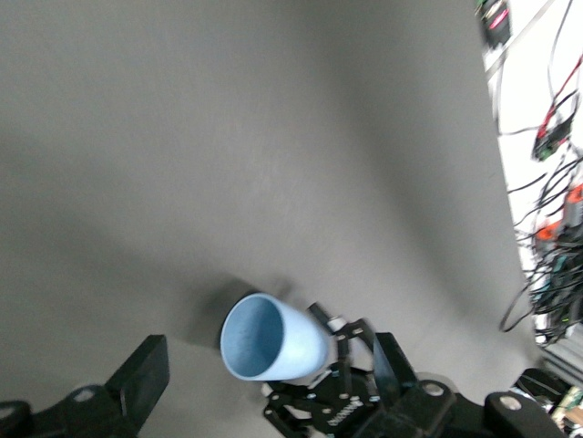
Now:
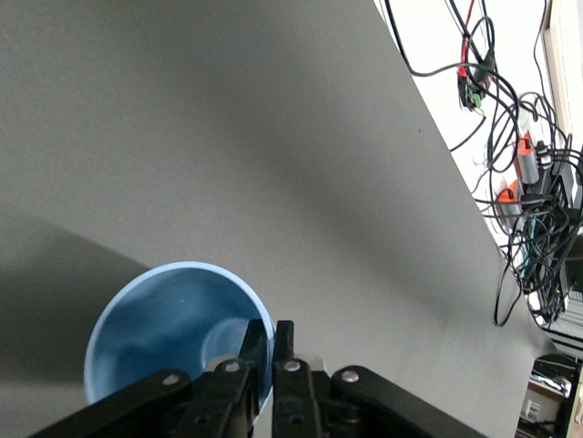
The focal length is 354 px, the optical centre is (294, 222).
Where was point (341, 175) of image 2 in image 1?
[429, 200]
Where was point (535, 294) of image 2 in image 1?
[544, 316]
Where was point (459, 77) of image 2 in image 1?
[538, 135]
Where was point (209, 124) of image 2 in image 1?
[370, 163]
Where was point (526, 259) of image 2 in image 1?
[546, 286]
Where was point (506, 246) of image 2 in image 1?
[530, 271]
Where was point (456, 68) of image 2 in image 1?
[537, 130]
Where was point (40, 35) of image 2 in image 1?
[318, 115]
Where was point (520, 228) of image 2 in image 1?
[548, 261]
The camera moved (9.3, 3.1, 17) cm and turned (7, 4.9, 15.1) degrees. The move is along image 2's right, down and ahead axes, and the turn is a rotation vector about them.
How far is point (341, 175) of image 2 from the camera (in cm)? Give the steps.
In image 1: (429, 200)
Lens distortion: small
With the camera's turn undone = (429, 200) rotated by (-7, -4.9, -15.1) degrees = (391, 213)
Disparity in x = 391 − 341 = 50 px
Pixels from centre = 391 − 294 = 97 px
Depth = (focal length × move right − pixels from centre × move ahead) ÷ disparity = (354 × 9.3 − 97 × 17) ÷ 50 = (3292.2 − 1649) ÷ 50 = 1643.2 ÷ 50 = 32.9 cm
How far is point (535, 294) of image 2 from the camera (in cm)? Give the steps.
In image 1: (544, 316)
Lens distortion: small
With the camera's turn undone = (544, 316) rotated by (-7, -4.9, -15.1) degrees = (528, 293)
Disparity in x = 528 − 535 = -7 px, too small to triangulate
Depth by eye ≈ 90.5 cm
